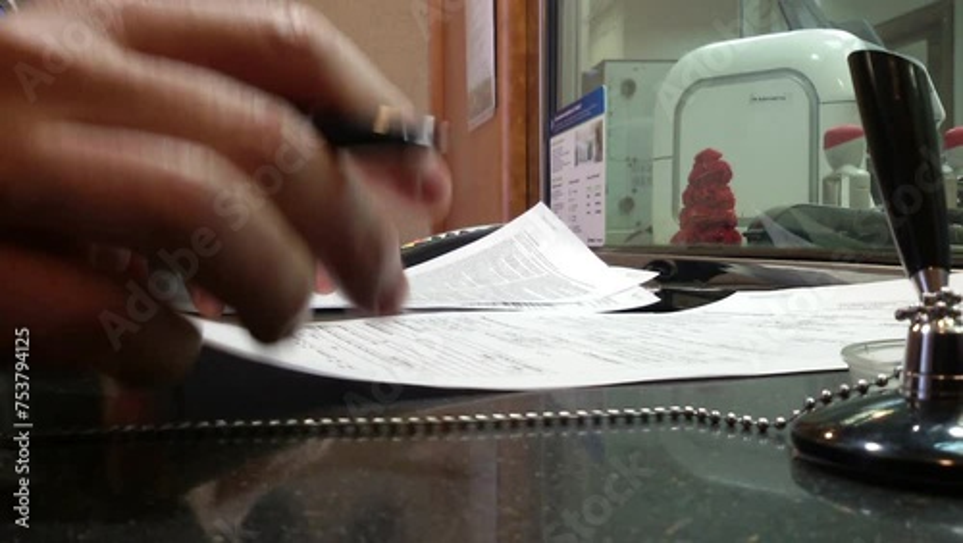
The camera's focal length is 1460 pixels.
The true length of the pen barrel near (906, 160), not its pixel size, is 6.1 centimeters.
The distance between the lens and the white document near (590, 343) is 54.8 centimeters.
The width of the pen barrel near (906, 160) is 1.7 centimeters.
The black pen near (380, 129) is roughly 1.0 centimeters across.
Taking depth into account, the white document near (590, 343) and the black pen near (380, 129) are 18.6 centimeters apart.
